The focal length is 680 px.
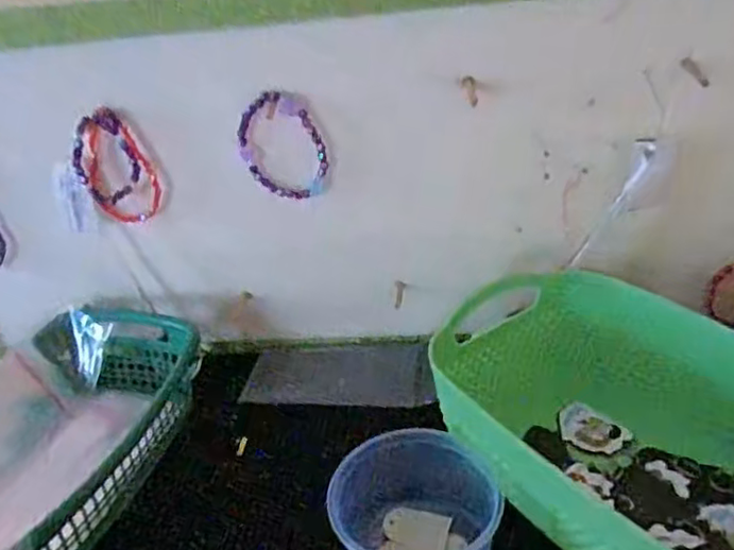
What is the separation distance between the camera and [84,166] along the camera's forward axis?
1.638 ft

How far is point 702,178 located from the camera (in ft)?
1.630

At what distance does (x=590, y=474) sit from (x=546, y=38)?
0.327 metres

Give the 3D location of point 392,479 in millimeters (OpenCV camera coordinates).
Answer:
(16, 128, 423)

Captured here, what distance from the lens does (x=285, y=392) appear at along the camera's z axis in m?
0.545

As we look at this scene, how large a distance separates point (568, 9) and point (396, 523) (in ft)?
1.288

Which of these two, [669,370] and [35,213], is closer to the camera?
[669,370]

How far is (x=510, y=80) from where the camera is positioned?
0.555 meters

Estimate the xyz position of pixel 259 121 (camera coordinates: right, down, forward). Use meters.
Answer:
(-0.078, -0.112, 0.490)

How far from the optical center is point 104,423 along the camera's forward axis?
1.688 ft

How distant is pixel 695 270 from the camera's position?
0.524 meters

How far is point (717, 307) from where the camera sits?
1.751 ft

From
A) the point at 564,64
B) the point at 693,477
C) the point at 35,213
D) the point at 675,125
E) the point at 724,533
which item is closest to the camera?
the point at 724,533

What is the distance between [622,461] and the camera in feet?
1.446

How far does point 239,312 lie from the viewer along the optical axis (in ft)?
1.904

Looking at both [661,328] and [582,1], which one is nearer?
[661,328]

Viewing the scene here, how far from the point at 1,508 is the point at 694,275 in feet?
1.730

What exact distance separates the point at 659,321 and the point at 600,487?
12.0cm

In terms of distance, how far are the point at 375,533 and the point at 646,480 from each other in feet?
0.574

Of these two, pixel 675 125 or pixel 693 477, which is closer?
pixel 693 477

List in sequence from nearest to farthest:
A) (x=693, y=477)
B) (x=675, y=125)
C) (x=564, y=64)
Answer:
(x=693, y=477)
(x=675, y=125)
(x=564, y=64)

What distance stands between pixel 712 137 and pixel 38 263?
25.43 inches

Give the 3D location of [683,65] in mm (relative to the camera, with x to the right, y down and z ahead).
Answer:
(212, -141, 454)
